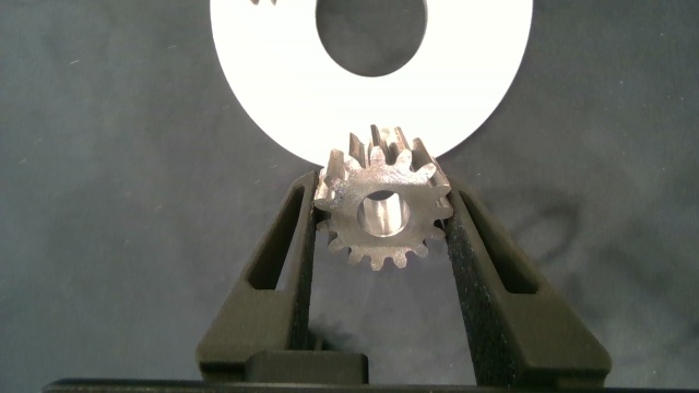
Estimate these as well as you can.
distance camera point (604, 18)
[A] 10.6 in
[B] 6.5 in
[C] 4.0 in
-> B
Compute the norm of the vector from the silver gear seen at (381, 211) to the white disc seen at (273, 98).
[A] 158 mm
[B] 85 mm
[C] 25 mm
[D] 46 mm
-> B
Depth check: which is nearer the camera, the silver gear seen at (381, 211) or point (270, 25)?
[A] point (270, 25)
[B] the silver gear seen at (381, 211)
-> B
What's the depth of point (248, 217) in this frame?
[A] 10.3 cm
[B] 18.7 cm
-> B
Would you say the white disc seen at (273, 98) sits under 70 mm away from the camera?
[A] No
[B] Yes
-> A
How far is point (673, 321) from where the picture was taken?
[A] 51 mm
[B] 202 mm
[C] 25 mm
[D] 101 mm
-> B
